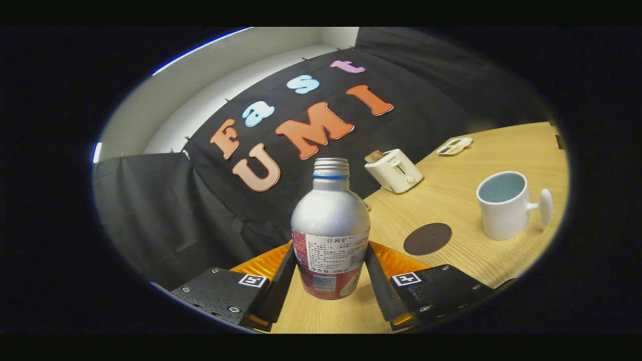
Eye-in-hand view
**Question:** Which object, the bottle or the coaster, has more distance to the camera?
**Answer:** The coaster.

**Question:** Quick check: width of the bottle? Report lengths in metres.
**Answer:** Approximately 0.057 metres.

